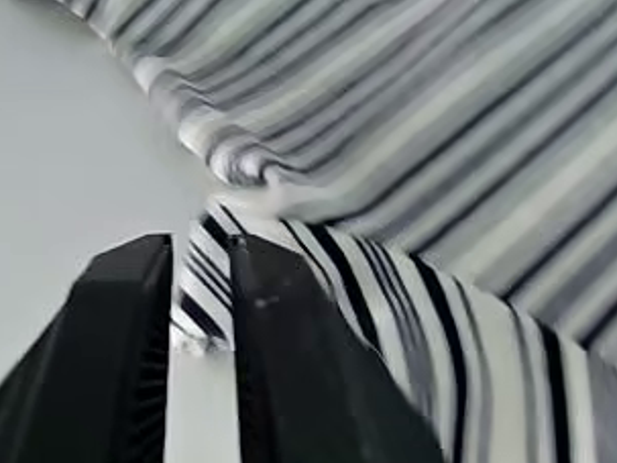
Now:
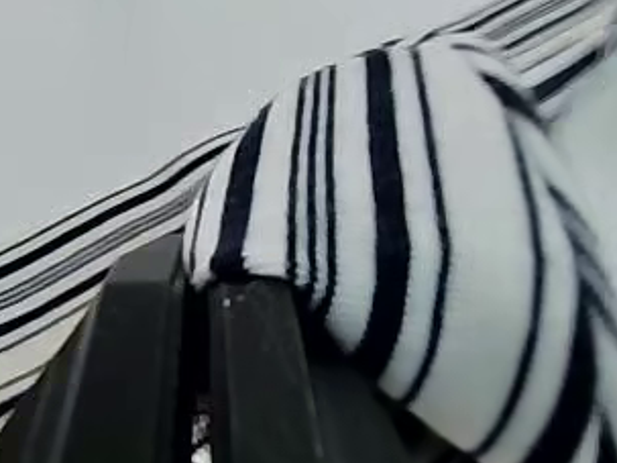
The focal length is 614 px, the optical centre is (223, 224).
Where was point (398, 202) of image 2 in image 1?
moved
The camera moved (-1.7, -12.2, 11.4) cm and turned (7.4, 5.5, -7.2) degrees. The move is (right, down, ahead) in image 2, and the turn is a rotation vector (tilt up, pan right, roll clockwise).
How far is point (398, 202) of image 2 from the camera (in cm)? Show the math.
Match in image 1: it moved, so can't triangulate
Estimated depth ≈ 7.7 cm
